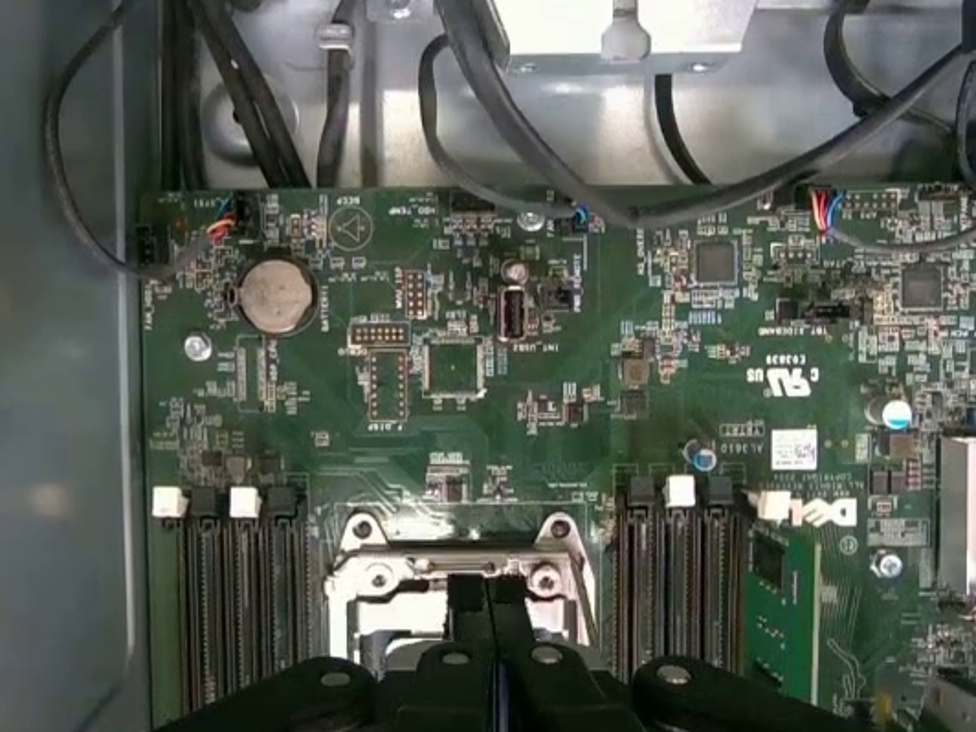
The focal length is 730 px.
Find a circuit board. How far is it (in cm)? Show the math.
Location: (454, 369)
Edges: (145, 454), (938, 456)
Size in the image = sqrt((938 - 145)^2 + (456 - 454)^2) = 793 px
Real size ≈ 22.5 cm
Distance = focal length * real size / size in the image = 730 * 22.5 / 793 = 20.7 cm
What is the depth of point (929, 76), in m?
0.181
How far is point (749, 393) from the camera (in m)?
0.204
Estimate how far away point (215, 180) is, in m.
0.221
